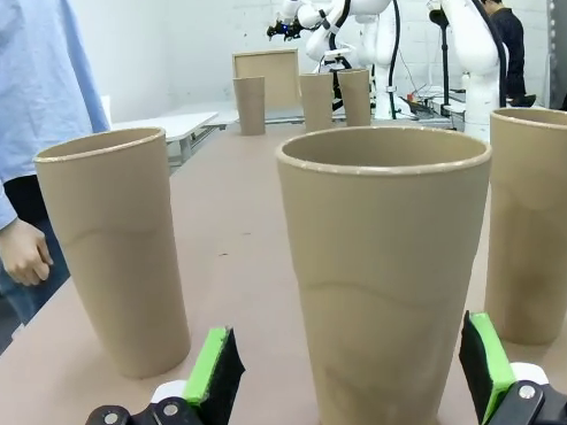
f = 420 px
<question>What is the distance between the camera and the spot at pixel <533, 209>, in inches? No need to be exact.</question>
<answer>~9in</answer>
<question>How long would a straight line from the spot at pixel <85, 252> to the spot at pixel <98, 389> be, in inches? No need to be exact.</question>
<answer>~4in</answer>
<question>How much distance lies between the spot at pixel <59, 122> and the spot at pixel <533, 209>, point to point, in inches? No need to be exact.</question>
<answer>~30in</answer>
<question>the spot at pixel <18, 97> or the spot at pixel <98, 389> nearer to camera</question>
<answer>the spot at pixel <98, 389></answer>
<question>Measure the spot at pixel <559, 248> to the spot at pixel <51, 0>, straight line. Answer in inches. No need to be exact.</question>
<answer>~36in</answer>
<question>checking depth order, the spot at pixel <59, 122> or the spot at pixel <85, 252> nearer the camera?</question>
<answer>the spot at pixel <85, 252></answer>
<question>Quick one: depth of the spot at pixel <51, 0>, in inches? No need to be exact.</question>
<answer>~26in</answer>
<question>What's the camera depth reading for the spot at pixel <559, 248>, in inches? No need to be exact.</question>
<answer>~9in</answer>
